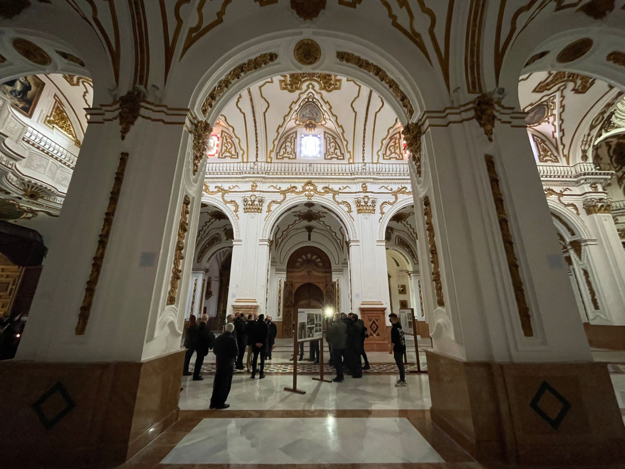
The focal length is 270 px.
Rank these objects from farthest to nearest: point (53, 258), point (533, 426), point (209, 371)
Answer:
point (209, 371) > point (53, 258) > point (533, 426)

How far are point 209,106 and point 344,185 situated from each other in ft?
24.3

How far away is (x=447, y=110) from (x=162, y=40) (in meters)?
4.01

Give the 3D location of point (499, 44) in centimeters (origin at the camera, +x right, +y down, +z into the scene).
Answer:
(254, -258, 368)

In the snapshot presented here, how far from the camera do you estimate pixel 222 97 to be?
4.43 meters

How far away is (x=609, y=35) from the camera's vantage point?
155 inches

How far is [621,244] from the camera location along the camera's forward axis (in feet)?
34.0

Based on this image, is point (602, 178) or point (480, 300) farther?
point (602, 178)

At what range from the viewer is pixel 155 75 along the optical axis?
3.72 m

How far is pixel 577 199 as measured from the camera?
36.7 feet

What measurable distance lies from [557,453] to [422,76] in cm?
451

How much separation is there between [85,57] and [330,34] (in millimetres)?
3491

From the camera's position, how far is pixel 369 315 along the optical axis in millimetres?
9359

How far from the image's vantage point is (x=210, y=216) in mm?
13625

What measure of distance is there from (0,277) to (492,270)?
645 inches

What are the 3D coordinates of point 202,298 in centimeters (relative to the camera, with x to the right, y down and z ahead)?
(-606, 354, 1496)

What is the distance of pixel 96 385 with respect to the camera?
8.23 ft

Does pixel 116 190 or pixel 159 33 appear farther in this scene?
pixel 159 33

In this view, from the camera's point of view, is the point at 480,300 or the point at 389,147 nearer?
the point at 480,300

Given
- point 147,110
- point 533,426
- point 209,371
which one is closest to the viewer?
point 533,426

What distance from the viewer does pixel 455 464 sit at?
2297 millimetres

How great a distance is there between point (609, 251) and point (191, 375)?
48.3ft

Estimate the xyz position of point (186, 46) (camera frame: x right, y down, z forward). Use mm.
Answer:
(-1811, -2706, 3902)
